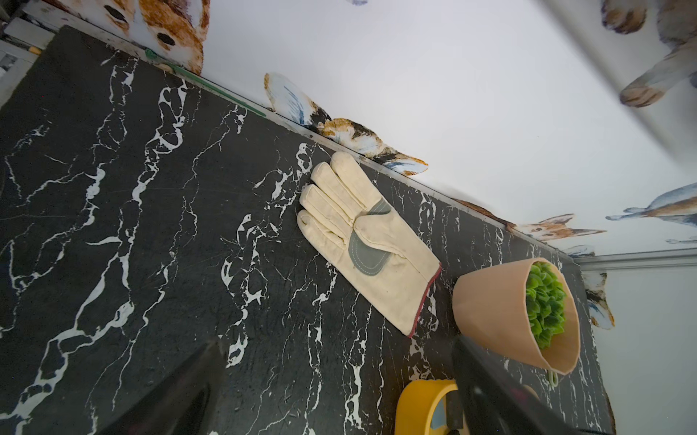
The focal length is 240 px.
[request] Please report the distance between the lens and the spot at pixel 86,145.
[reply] 23.2 centimetres
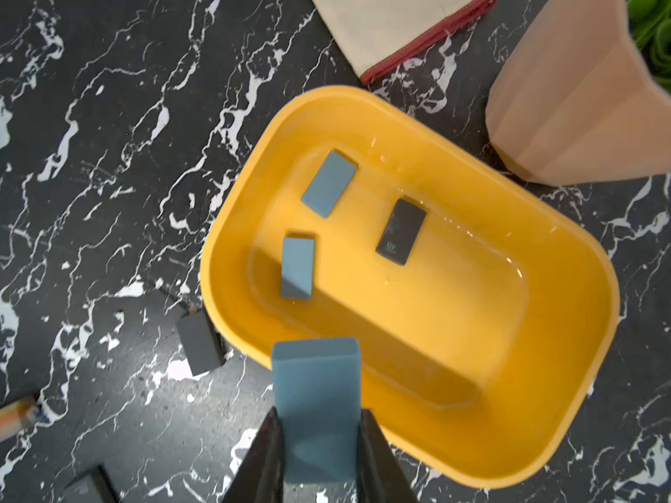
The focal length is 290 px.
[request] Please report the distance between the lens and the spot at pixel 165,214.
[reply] 23.0 centimetres
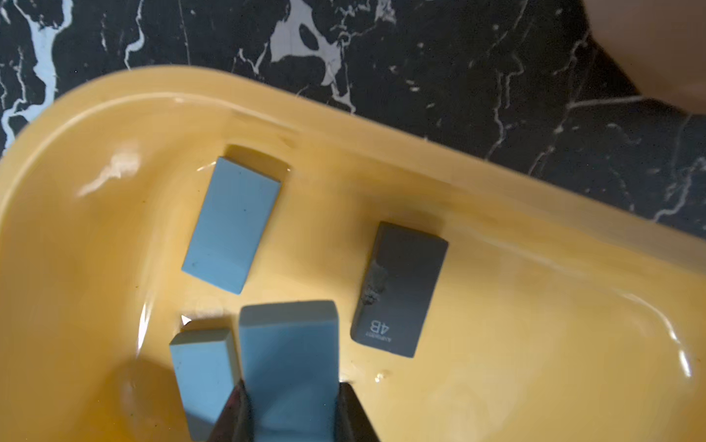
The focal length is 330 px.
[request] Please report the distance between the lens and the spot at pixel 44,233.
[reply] 6.8 centimetres
